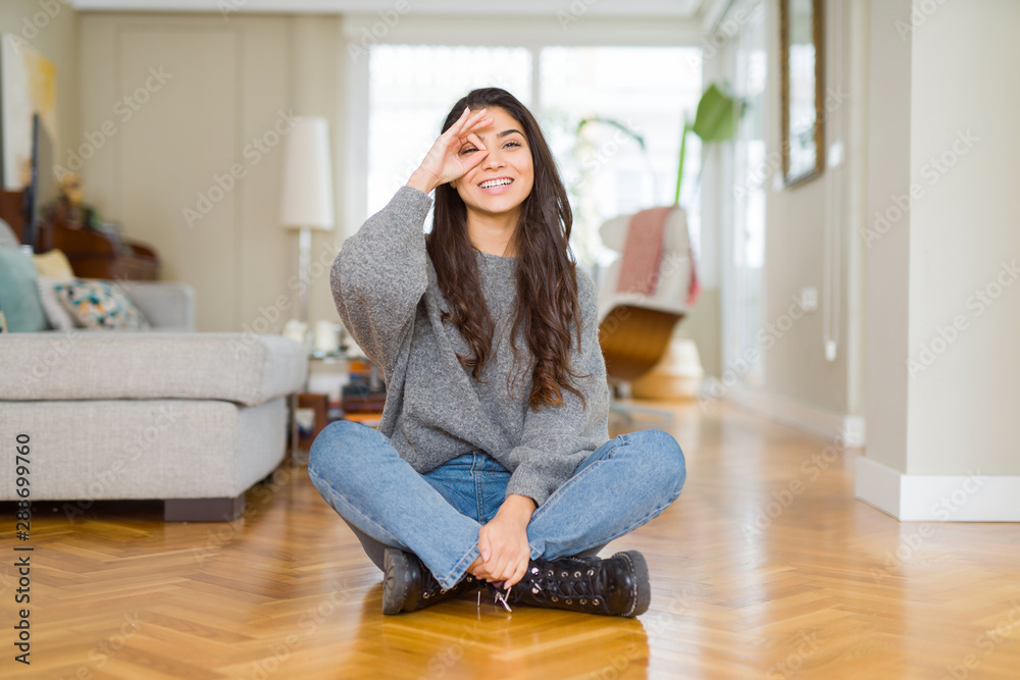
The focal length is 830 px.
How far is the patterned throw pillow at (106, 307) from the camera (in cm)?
329.7
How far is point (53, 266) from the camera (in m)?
3.674
